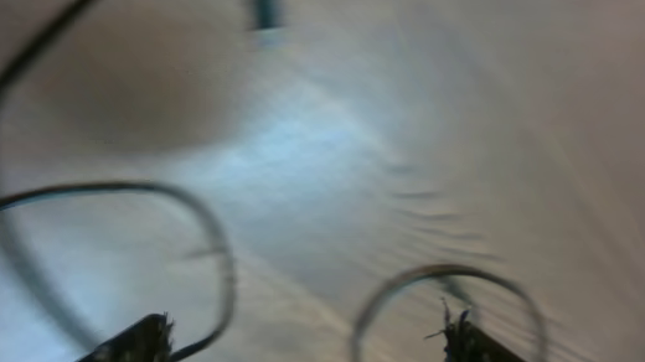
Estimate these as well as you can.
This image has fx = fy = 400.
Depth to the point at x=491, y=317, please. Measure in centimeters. about 36.6 cm
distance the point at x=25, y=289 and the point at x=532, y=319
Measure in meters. about 0.416 m
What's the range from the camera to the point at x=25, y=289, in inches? about 9.4 in
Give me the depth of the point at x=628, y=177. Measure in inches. about 14.6 in
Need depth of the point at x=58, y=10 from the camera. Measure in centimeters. about 20.9 cm
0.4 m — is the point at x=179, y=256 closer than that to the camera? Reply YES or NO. YES
